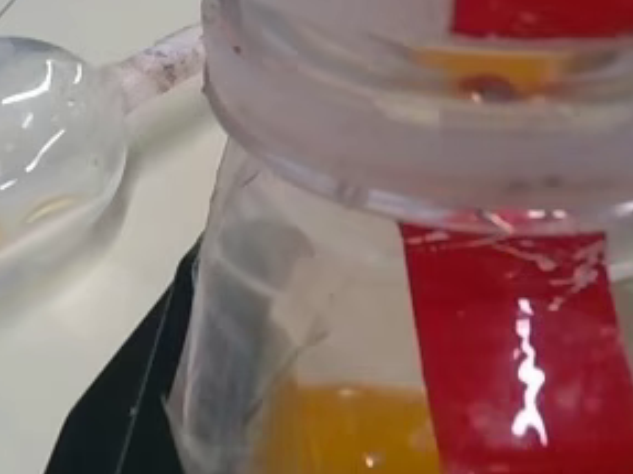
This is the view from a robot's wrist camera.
Say the depth of the surface at (69,89).
a: 248 mm
b: 841 mm
c: 456 mm
-> a: 248 mm
which one is more distant the surface at (155,395) or the surface at (62,221)
a: the surface at (62,221)
b: the surface at (155,395)
-> a: the surface at (62,221)
depth of the surface at (155,351)
a: 72 mm
b: 35 mm
-> a: 72 mm
Is the surface at (153,439) located more distant from the camera compared to the surface at (9,109)?
a: No
b: Yes
-> a: No
Please tell me the depth of the surface at (82,334) as seen from the camera.
a: 248 mm
b: 455 mm
-> a: 248 mm
What's the length of the vector from the surface at (69,89) to the surface at (62,221)?
a: 8 mm
b: 37 mm
c: 18 mm
d: 4 mm
-> b: 37 mm
How far do you reckon the surface at (82,334) is from the surface at (155,351)?
a: 273 mm
b: 405 mm
c: 184 mm
d: 124 mm
-> c: 184 mm
